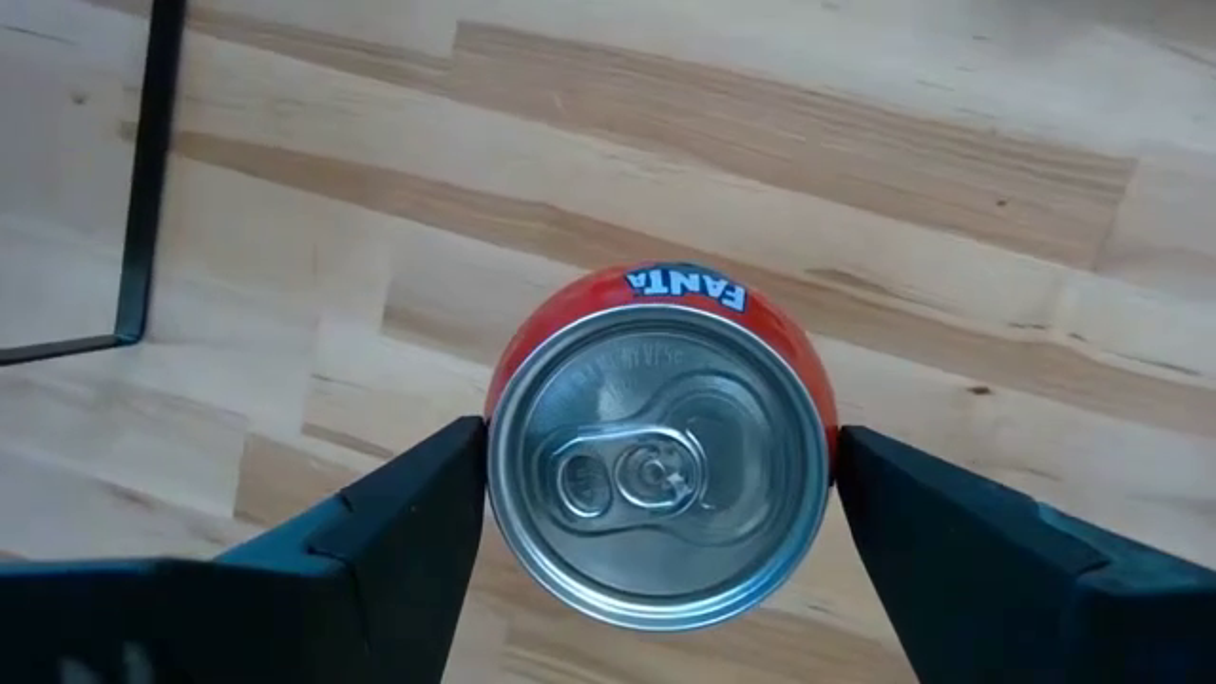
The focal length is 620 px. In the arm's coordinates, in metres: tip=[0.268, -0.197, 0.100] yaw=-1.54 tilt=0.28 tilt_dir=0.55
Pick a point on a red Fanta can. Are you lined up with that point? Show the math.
Red Fanta can: at (660, 477)
Spot straight below the gripper: (677, 447)
Error right in the picture ≈ -0.002 m
Error up in the picture ≈ -0.002 m
Picture right, in the arm's axes = (cos(yaw), sin(yaw)) = (cos(-1.54), sin(-1.54)) = (0.031, -1.000)
Picture up, in the arm's axes = (-sin(yaw), cos(yaw)) = (1.000, 0.031)
Move = error right × picture right + error up × picture up = -0.002 × (0.031, -1.000) + (-0.002) × (1.000, 0.031) = (-0.002, 0.002) m
Goal = tip + move = (0.268, -0.197) + (-0.002, 0.002) = (0.266, -0.195) m
Length of the move = √((-0.002)² + 0.002²) = 0.003 m
Lined up (within 0.02 m)? 0.003 < 0.02, so yes
